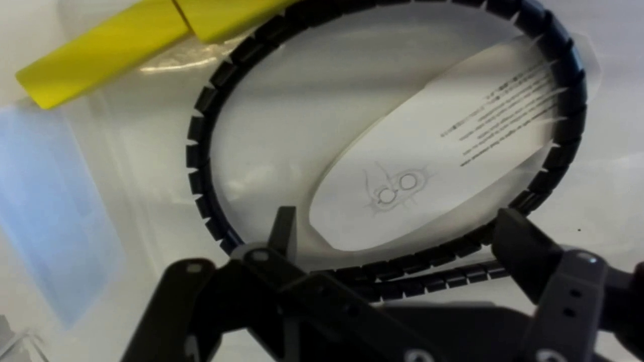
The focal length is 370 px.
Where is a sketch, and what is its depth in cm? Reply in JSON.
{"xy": [405, 184], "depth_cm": 18.4}
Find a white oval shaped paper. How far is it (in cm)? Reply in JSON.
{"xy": [468, 128], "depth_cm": 17.2}
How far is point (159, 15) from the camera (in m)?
0.118
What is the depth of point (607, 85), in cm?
16.7
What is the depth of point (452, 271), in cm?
20.5
